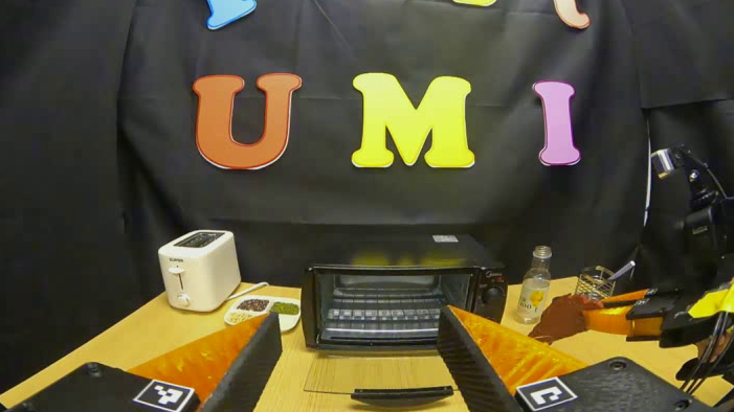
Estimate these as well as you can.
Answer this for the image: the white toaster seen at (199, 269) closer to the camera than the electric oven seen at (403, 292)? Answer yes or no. Yes.
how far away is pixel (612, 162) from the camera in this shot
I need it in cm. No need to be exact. 87cm.
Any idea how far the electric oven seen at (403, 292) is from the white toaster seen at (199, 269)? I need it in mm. 430mm.
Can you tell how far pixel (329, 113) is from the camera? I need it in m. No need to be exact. 0.85m.
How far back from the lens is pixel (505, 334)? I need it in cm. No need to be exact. 12cm.
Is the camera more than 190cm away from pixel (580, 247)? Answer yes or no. No.
